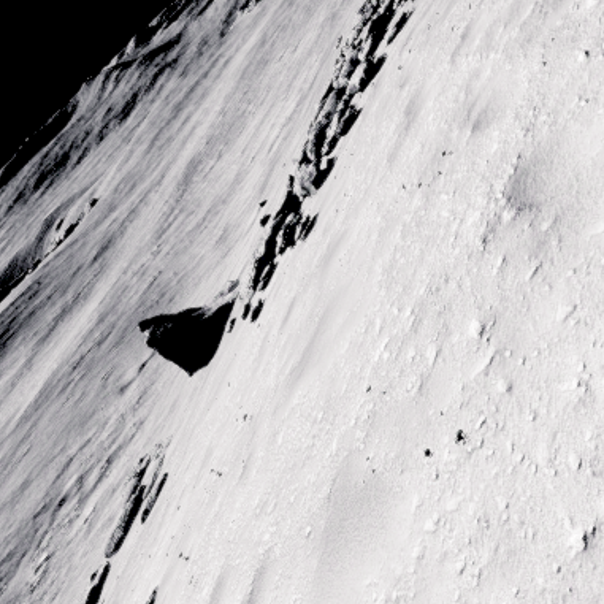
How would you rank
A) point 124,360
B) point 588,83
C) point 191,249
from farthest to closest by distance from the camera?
1. point 191,249
2. point 124,360
3. point 588,83

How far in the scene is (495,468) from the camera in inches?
78.1

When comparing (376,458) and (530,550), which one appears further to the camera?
(376,458)

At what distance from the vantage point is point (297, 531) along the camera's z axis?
3.62 meters

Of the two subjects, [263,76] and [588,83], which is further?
[263,76]

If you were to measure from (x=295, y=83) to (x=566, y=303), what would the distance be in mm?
34531

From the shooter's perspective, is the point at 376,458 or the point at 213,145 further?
the point at 213,145

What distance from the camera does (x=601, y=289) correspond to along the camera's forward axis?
1.82m

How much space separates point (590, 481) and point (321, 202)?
8.47 metres

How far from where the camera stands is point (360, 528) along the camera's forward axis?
2.80 meters

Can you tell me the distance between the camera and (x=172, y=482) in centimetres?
1161

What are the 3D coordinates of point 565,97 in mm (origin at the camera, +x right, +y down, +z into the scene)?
(1557, -1214, 2719)

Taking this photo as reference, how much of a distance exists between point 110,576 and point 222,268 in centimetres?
1282

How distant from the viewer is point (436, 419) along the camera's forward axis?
2548mm

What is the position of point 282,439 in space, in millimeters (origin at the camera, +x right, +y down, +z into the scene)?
(-139, 1270, 4949)

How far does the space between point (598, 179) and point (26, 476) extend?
28157 mm

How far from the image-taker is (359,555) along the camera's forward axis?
106 inches

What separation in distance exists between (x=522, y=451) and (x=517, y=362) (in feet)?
1.32

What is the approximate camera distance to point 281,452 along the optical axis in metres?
4.81

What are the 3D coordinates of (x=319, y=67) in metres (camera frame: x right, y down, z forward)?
(1.11, -13.92, 29.19)

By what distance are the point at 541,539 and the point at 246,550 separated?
3.34 metres

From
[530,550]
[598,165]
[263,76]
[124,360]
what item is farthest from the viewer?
[263,76]

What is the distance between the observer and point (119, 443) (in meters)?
20.3
